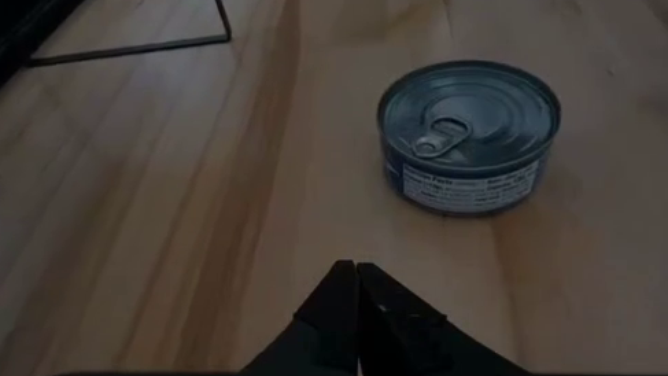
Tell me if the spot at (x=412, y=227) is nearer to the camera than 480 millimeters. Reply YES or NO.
YES.

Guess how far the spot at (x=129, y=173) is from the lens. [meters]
Somewhere near 0.274 meters.

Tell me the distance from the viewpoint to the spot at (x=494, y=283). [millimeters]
188 millimeters from the camera.

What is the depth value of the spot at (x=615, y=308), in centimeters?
I'd say 17.4 centimeters.

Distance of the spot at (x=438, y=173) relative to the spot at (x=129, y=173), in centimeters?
Looks like 18.9 centimeters.

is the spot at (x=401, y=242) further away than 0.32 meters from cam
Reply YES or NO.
NO.

